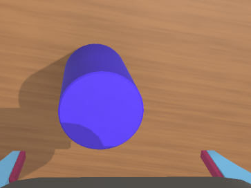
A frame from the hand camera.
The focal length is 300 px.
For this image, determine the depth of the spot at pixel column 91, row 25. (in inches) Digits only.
9.0

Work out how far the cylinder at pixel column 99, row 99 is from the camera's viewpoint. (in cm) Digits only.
16.8

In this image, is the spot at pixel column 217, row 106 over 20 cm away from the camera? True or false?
True.

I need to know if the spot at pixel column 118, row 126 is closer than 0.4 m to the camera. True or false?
True.

